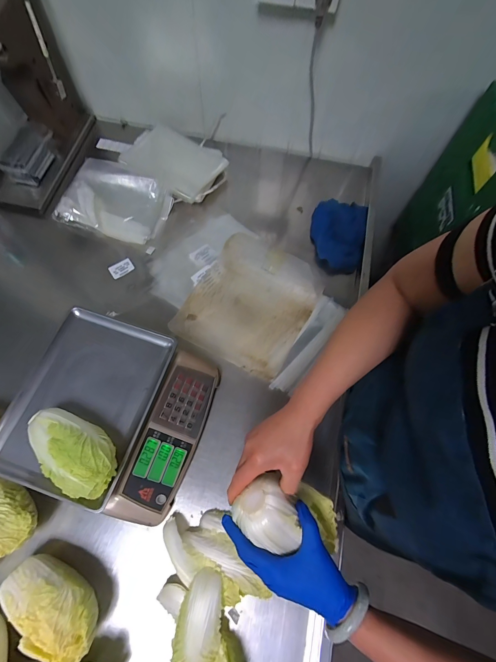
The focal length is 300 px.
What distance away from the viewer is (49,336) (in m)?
1.102

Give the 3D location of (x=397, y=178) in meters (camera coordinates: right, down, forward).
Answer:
(0.398, -0.396, 0.865)

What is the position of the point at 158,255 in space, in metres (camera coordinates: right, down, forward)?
(-0.229, -0.183, 0.764)

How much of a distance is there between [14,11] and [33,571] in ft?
3.388

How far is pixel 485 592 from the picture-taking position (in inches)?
7.98

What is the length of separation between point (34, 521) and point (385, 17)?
3.465 feet

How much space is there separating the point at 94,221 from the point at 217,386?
1.692ft

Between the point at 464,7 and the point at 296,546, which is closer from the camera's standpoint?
the point at 296,546

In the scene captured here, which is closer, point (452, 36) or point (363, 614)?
point (363, 614)

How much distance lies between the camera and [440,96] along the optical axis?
0.726 metres

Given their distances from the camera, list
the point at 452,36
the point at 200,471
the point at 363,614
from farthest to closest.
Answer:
the point at 452,36 → the point at 200,471 → the point at 363,614

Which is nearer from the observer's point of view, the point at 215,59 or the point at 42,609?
the point at 42,609

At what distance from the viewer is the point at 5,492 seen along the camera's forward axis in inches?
17.58

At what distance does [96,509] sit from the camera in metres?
0.429

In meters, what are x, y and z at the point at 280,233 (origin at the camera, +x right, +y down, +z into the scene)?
(0.092, -0.277, 0.921)

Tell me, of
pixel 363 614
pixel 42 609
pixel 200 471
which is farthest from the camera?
pixel 200 471

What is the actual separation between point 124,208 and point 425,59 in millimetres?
704

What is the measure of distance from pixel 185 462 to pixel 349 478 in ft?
0.972

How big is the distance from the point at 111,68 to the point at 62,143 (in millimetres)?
218

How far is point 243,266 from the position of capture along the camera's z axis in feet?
2.372

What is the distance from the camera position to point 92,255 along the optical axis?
37.05 inches

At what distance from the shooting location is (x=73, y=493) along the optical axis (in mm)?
411

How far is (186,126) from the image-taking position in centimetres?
84.2
